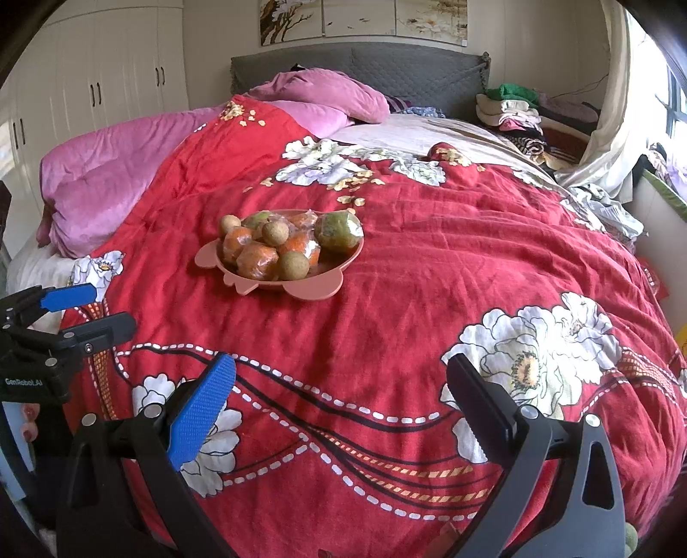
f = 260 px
Checking the spot at (499, 410) against the spot at (353, 157), the one with less depth is the spot at (499, 410).
Checking the spot at (256, 144) against the spot at (511, 307), the one with less depth is the spot at (511, 307).
Checking the spot at (144, 270) against the spot at (540, 377), the one with less depth is the spot at (540, 377).
The segment joining the spot at (144, 270) and the spot at (344, 404) has a length of 25.1 centimetres.
distance from the spot at (353, 157) to the spot at (256, 144) is roughly 20.5 centimetres
